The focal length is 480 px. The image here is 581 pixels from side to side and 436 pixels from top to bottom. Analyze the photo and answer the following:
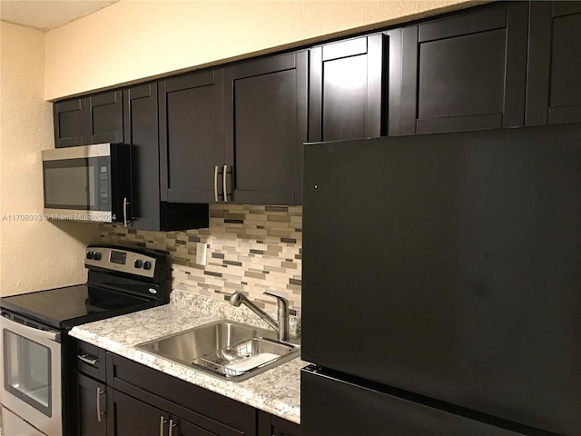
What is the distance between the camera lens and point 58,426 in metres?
2.25

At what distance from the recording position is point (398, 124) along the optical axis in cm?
143

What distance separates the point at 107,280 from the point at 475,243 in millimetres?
2473

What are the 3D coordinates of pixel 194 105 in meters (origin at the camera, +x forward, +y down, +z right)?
(2.02, -0.48, -0.41)

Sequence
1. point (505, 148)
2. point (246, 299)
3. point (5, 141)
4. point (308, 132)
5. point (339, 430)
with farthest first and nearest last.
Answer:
point (5, 141)
point (246, 299)
point (308, 132)
point (339, 430)
point (505, 148)

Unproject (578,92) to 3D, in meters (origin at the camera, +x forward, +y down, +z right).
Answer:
(1.13, -0.30, 0.68)

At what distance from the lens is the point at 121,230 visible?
2988mm

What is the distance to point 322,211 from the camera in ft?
3.74

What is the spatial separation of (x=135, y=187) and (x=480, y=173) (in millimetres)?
1822

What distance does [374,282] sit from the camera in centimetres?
105

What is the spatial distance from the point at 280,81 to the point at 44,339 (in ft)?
5.45

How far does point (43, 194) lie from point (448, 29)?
7.96 feet

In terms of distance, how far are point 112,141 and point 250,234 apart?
86 cm

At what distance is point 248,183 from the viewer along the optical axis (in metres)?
1.83

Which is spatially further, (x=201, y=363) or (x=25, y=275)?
(x=25, y=275)

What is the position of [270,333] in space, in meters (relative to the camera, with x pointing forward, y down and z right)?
(2.19, 0.53, -0.09)

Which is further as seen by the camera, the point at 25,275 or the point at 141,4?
the point at 25,275

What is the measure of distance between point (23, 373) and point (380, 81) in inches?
91.6

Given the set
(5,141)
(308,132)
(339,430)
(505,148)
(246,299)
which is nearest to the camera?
(505,148)

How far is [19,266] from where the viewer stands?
2717mm

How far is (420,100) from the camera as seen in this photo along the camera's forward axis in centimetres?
138

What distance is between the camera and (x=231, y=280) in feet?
7.88

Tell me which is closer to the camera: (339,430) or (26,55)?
(339,430)
